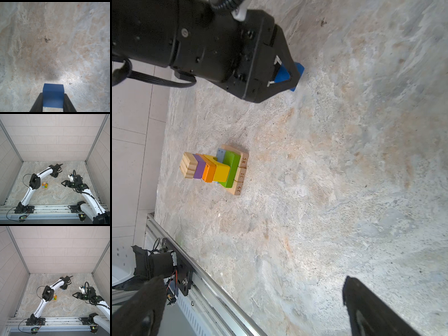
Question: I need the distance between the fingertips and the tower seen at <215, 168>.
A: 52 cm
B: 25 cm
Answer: B

